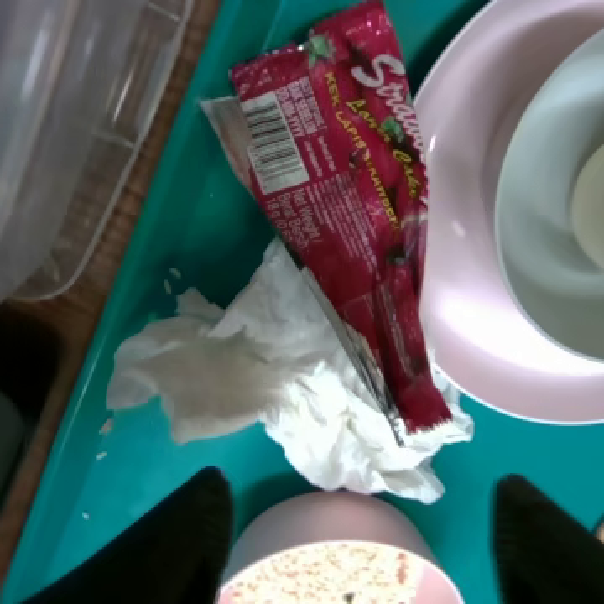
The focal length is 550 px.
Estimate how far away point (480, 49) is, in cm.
19.6
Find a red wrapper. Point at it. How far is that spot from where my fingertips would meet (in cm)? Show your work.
Where the fingertips would meet: at (359, 496), depth ≈ 9.5 cm
Red wrapper: at (338, 170), depth ≈ 18.7 cm
Ahead = object depth - fingertip depth = 18.7 - 9.5 = 9.2 cm
Right of the fingertips ≈ -0.8 cm
Down from the fingertips ≈ -7.9 cm
Straight-line distance = sqrt(ahead^2 + right^2 + down^2) = sqrt(9.2^2 + (-0.8)^2 + (-7.9)^2) = 12.2 cm
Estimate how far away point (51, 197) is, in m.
0.201
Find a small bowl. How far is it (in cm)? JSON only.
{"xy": [322, 525], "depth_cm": 22.9}
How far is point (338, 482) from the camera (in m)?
0.241
